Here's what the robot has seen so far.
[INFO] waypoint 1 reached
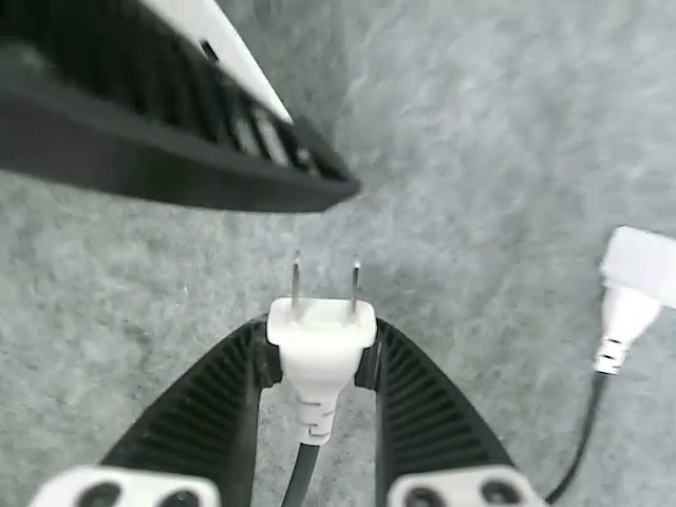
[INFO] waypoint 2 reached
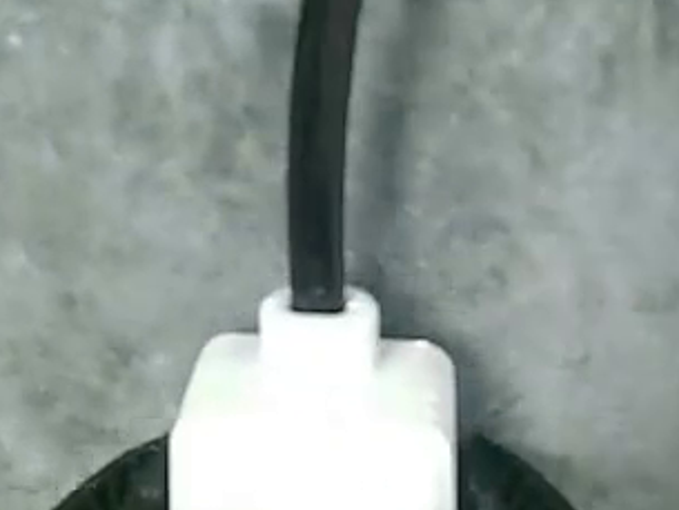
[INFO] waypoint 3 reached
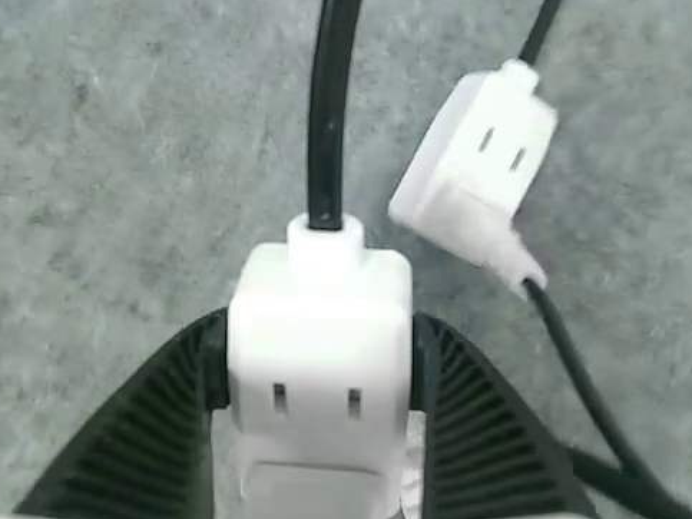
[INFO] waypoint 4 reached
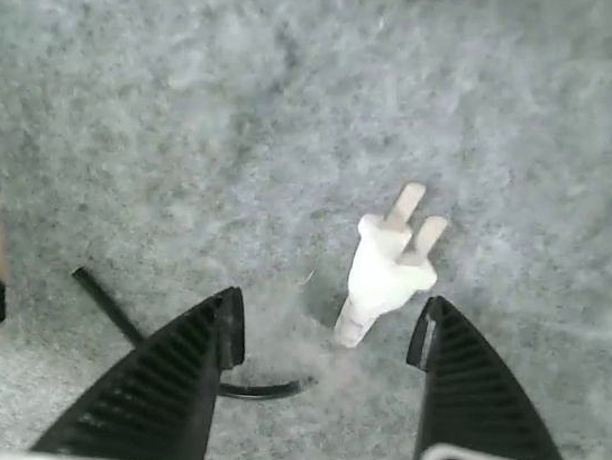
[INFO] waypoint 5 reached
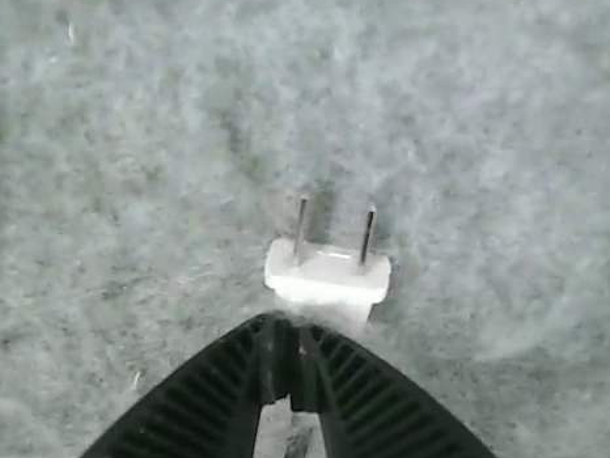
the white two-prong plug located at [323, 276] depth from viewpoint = 12.1cm
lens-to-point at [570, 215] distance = 11.8cm
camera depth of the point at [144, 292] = 13.4cm
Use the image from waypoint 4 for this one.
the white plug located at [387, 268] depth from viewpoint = 13.5cm
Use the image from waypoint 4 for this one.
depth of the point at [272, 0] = 11.9cm
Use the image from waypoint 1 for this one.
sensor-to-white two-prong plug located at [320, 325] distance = 12.0cm
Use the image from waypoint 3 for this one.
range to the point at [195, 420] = 10.0cm
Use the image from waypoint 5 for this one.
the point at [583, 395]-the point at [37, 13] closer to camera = the point at [37, 13]
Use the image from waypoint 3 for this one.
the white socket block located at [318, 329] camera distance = 11.4cm
